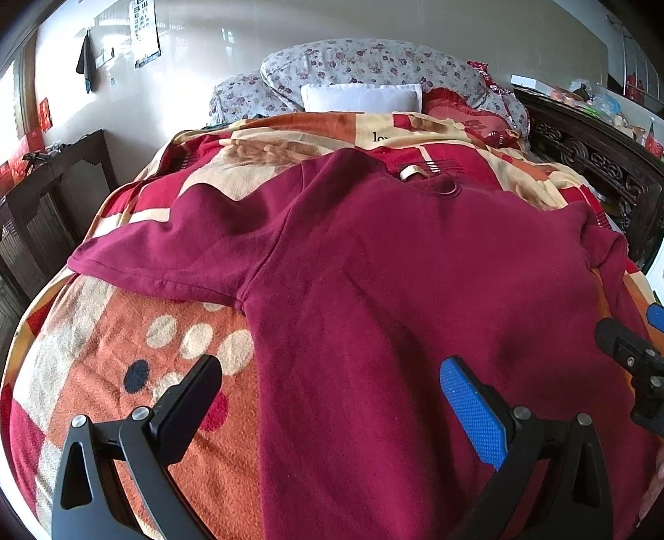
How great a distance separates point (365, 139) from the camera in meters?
0.488

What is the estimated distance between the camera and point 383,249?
215mm

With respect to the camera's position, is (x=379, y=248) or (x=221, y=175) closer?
(x=379, y=248)

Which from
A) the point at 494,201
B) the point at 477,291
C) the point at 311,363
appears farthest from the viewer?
the point at 494,201

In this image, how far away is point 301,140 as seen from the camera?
0.421m

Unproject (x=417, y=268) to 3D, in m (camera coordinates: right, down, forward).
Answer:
(0.069, -0.002, 0.201)

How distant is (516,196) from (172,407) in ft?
1.292

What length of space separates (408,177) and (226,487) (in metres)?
0.363

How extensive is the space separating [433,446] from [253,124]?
23.45 inches

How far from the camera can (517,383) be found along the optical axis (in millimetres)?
126

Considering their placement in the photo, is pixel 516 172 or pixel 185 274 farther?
pixel 516 172

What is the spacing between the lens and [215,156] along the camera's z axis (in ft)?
1.262

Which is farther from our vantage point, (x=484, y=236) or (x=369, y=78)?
(x=369, y=78)

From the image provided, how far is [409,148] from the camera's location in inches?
17.42

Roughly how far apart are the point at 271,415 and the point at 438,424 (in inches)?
3.96

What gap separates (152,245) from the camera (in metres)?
0.235

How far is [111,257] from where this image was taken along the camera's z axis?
0.226m

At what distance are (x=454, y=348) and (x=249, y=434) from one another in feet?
0.494

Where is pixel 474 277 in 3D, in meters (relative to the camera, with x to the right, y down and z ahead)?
(0.119, 0.006, 0.193)

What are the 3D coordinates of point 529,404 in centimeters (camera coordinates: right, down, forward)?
(13.1, 8.6, 11.6)

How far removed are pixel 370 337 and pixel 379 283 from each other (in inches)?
1.83

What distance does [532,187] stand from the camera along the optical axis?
392 mm

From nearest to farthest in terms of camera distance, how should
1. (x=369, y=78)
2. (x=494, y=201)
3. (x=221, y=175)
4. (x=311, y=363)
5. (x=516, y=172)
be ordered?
(x=311, y=363) < (x=494, y=201) < (x=221, y=175) < (x=516, y=172) < (x=369, y=78)
